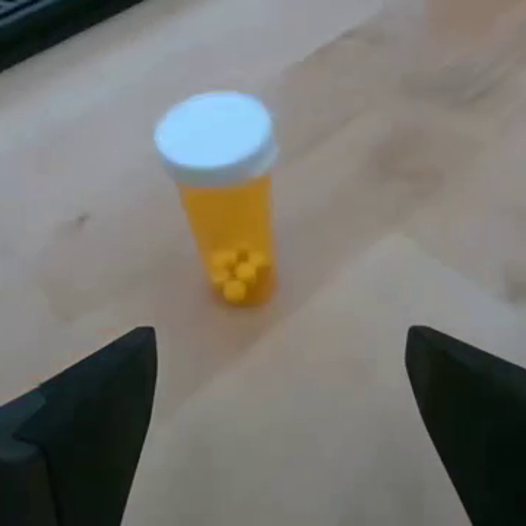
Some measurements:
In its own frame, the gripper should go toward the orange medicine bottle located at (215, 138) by 0.6 inches to the left and 1.8 inches up.
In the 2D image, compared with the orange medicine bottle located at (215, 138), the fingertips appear lower.
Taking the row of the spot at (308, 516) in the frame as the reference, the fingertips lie above it.
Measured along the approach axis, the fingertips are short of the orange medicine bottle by 0.5 inches.
